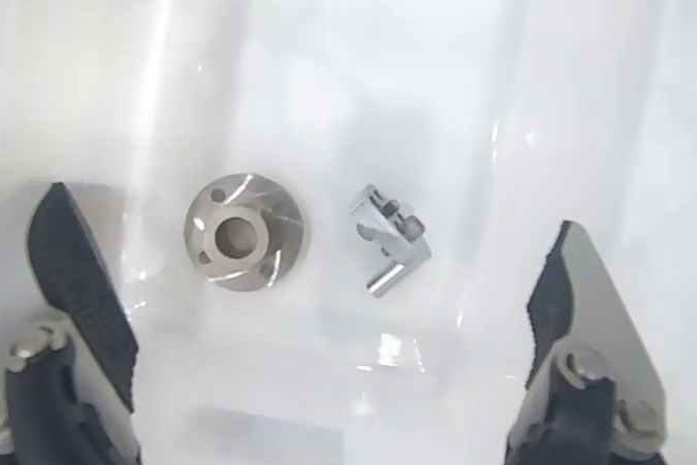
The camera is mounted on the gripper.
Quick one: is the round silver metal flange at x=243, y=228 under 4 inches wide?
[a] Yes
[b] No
[a]
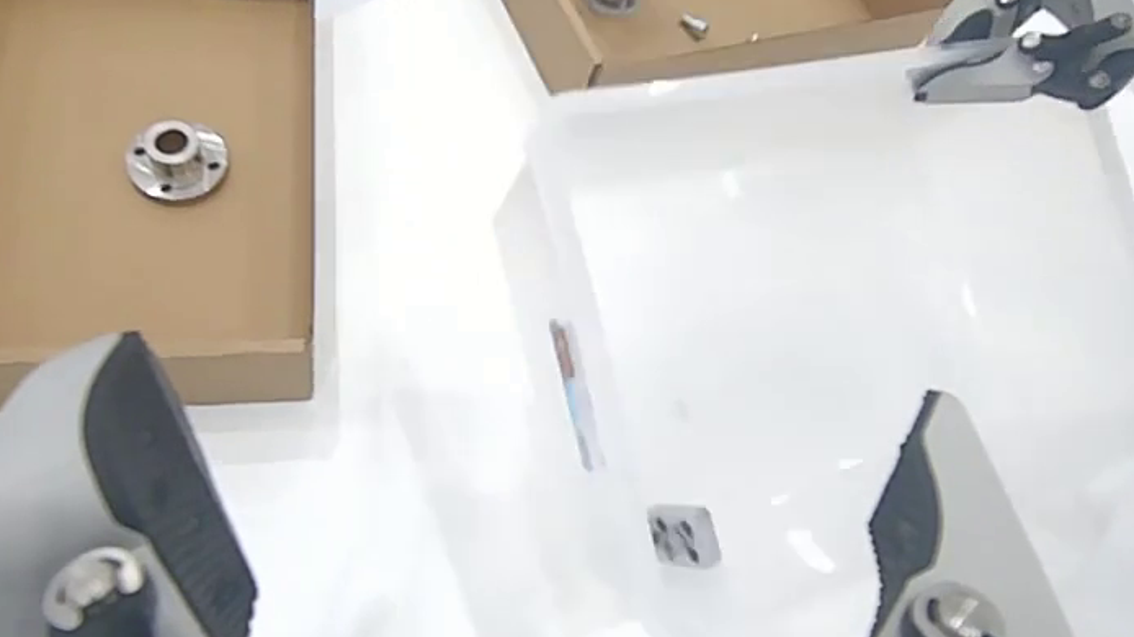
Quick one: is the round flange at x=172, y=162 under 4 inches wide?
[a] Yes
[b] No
[a]
